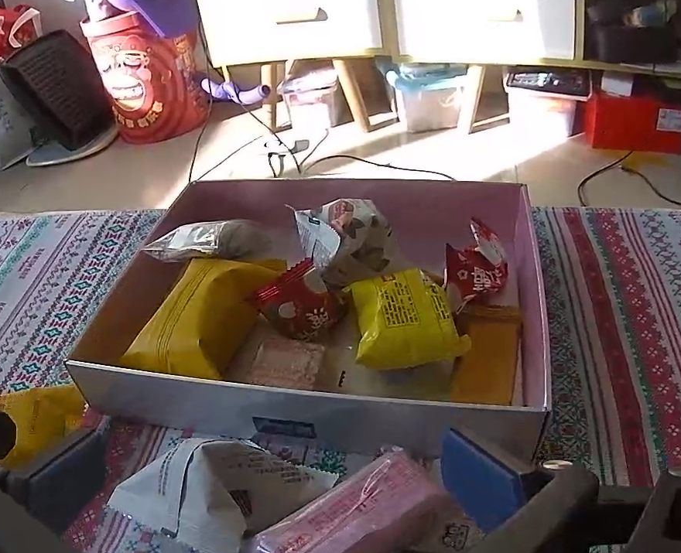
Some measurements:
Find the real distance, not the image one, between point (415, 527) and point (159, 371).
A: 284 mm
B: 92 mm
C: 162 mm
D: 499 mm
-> C
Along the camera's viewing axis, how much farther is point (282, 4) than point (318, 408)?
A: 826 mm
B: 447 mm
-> A
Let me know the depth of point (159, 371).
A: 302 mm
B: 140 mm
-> A
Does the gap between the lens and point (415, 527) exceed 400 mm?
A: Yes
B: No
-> B
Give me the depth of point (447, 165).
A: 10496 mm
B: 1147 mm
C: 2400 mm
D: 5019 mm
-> B
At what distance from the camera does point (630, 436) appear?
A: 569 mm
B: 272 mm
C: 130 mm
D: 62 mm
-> B
